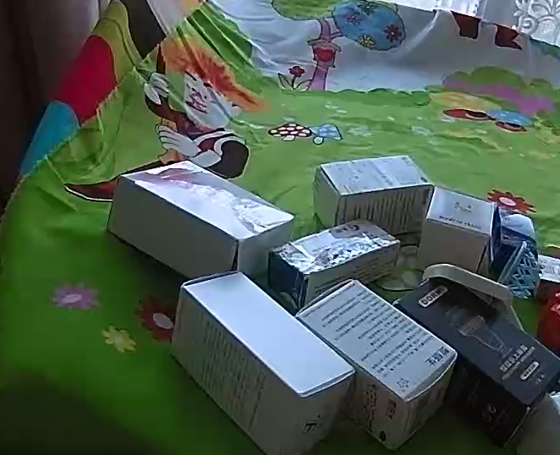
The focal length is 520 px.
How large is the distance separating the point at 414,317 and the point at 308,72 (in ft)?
1.35

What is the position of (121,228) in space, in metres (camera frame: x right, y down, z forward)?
(-0.091, -0.002, 0.292)

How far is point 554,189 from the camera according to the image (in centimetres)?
42.7

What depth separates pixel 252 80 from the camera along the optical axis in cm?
54.6

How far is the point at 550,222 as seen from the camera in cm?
38.1

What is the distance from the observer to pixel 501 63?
0.64m

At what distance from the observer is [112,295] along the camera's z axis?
26.2cm

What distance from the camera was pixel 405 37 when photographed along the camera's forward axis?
0.65 m

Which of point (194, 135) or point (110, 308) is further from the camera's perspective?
point (194, 135)

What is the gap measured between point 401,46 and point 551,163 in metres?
0.27

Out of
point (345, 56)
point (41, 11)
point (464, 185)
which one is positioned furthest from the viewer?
point (345, 56)

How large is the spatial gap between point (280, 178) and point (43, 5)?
14.64 inches

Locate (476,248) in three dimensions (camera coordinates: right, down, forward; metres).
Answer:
(0.116, 0.010, 0.296)

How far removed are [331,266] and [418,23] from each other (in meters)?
0.50

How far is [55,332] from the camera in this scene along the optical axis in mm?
234

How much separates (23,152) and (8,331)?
462 millimetres

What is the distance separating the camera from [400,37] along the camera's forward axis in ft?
2.12

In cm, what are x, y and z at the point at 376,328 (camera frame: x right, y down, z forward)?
(4.4, 4.5, 22.9)

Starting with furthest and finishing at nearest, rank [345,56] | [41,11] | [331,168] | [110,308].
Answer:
[345,56] > [41,11] > [331,168] > [110,308]

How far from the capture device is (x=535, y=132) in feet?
1.74

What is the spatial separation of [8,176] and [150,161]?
1.209 ft

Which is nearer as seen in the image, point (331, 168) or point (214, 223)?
point (214, 223)

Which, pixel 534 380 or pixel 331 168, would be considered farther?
pixel 331 168
